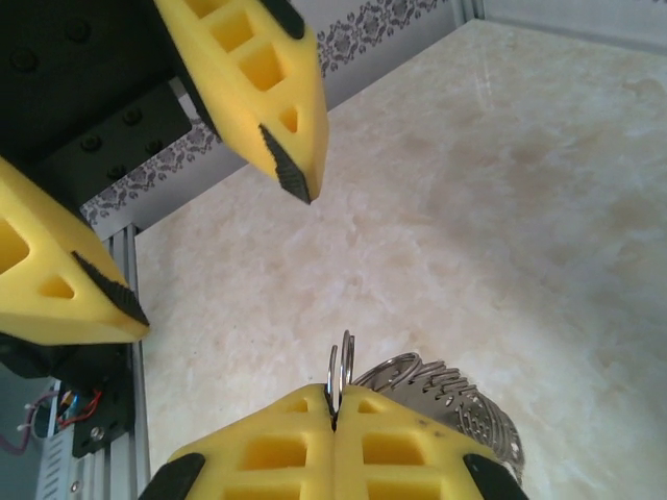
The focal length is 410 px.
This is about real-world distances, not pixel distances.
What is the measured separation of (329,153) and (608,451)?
48.8 centimetres

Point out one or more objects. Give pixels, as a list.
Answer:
- small split ring [345, 363]

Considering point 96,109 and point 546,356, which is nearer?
point 96,109

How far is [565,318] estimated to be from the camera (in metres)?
0.32

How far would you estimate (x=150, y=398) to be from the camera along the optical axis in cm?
44.0

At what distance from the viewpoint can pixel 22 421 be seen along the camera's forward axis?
495 mm

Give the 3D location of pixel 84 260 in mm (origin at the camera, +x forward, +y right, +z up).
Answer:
(85, -52, -1)

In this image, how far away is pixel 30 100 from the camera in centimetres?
11.4

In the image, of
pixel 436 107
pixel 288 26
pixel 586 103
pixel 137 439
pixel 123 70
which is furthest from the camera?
pixel 436 107

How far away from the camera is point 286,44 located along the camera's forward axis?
0.10 meters

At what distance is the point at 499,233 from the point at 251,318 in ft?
0.91

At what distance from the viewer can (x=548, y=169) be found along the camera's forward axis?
0.43 meters

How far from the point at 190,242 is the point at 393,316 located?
36.1 cm

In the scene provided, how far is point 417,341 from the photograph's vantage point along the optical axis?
360 mm

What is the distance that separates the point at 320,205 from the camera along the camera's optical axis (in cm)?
54.2

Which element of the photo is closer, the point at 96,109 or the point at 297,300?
the point at 96,109

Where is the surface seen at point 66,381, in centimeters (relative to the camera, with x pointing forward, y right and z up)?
(44.9, -29.6, -14.1)

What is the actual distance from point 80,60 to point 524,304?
1.110 feet
